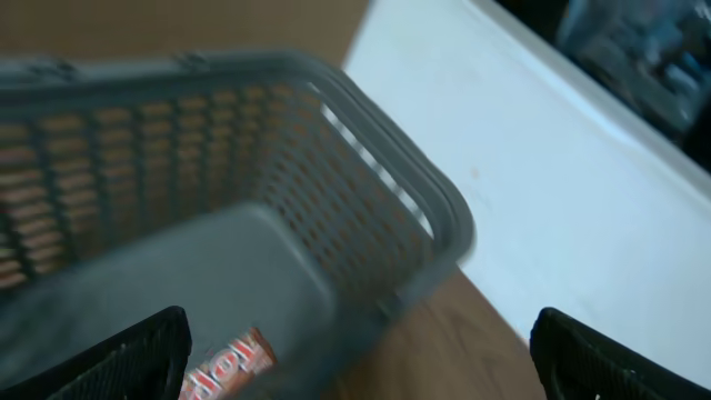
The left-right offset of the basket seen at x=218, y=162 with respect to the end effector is 7 inches to the left.
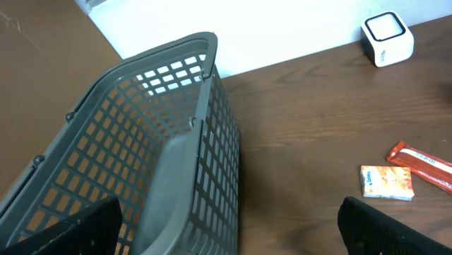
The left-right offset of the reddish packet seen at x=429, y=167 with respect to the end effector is 13 inches to the right.
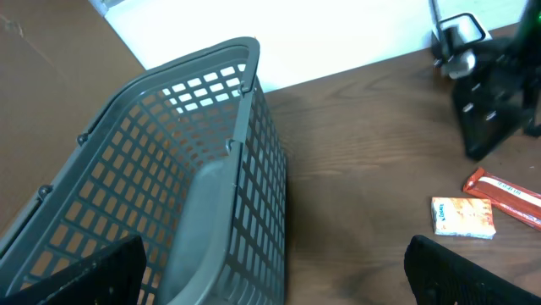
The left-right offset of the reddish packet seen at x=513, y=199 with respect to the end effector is 13 inches to the right.
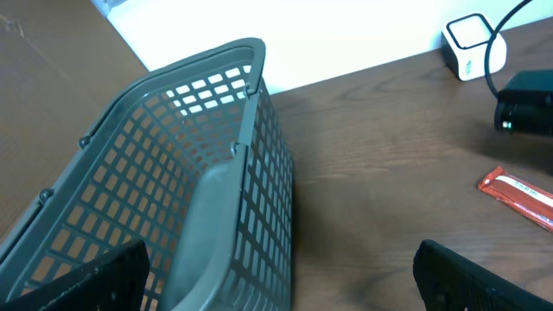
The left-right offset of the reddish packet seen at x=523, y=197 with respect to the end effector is 13 inches to the right.
